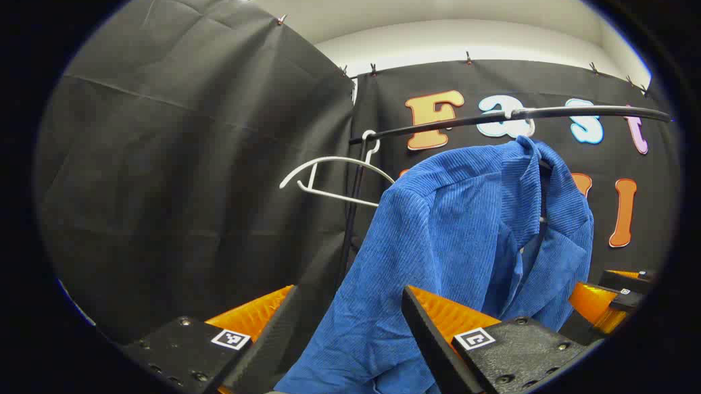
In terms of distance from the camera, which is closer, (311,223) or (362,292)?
(362,292)

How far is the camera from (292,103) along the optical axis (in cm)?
76.5

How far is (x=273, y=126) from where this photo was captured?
2.320ft

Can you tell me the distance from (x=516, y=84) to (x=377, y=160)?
31.29 inches

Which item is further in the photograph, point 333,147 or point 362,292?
point 333,147

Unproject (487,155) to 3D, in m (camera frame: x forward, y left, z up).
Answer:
(0.238, -0.179, 0.059)

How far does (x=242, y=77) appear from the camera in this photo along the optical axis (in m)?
0.544

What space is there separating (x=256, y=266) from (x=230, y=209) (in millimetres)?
255

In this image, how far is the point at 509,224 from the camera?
226 millimetres

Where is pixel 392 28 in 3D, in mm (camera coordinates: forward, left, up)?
(1466, -407, 1873)

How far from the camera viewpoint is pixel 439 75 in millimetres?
843

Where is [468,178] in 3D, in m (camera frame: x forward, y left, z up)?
(0.240, -0.147, 0.025)

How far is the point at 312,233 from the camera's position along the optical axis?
0.934 meters

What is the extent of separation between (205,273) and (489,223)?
71.2 cm

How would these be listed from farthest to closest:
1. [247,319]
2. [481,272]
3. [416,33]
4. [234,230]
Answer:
[416,33], [234,230], [481,272], [247,319]

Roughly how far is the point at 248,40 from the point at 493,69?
1.070 m

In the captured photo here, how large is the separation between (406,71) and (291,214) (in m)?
1.007

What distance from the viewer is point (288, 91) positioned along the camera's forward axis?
734 millimetres

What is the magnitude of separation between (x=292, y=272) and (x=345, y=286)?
2.275 feet

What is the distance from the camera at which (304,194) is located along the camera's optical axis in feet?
2.895

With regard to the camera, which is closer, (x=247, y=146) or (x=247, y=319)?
(x=247, y=319)

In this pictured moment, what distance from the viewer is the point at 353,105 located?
3.771 ft

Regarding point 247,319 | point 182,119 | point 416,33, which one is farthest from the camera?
point 416,33
